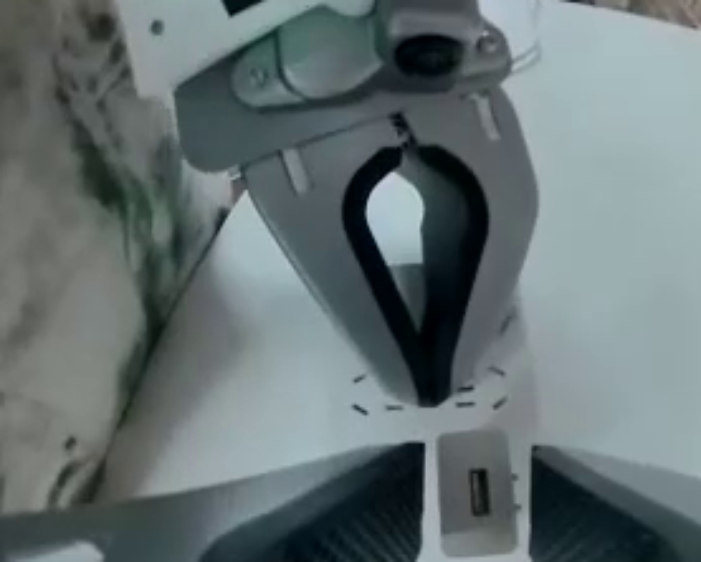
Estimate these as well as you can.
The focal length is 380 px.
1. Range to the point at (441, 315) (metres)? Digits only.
0.141
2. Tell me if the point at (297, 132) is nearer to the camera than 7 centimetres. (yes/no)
No
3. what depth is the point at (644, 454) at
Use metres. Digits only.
0.133
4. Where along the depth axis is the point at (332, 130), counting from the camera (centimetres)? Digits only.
12.5
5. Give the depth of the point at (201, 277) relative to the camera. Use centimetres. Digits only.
26.3
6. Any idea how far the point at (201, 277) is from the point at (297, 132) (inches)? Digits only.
6.5
